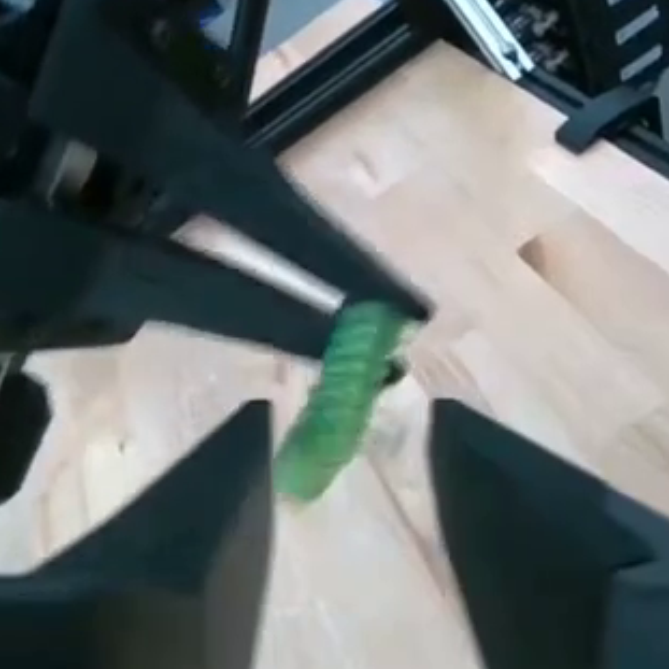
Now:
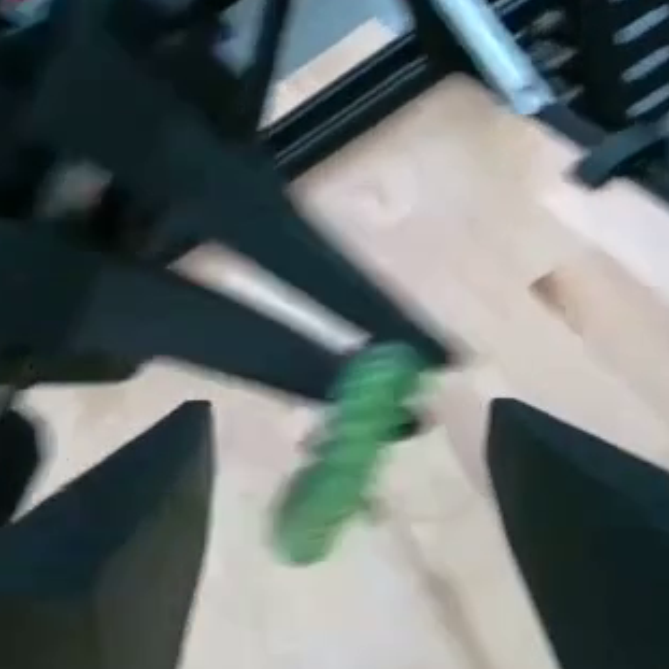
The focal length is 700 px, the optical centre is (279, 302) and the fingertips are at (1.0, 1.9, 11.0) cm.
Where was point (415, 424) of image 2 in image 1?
[395, 374]
